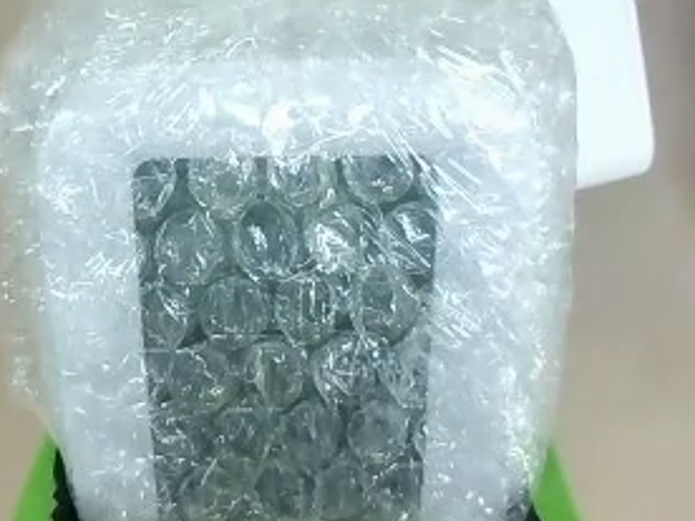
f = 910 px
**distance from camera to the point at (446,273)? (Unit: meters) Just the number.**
0.112

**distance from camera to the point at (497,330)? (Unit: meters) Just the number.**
0.114

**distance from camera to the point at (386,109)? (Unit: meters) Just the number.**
0.105

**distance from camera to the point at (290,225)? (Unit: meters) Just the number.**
0.109

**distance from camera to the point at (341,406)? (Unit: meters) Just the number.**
0.117

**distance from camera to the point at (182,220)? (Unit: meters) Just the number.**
0.108

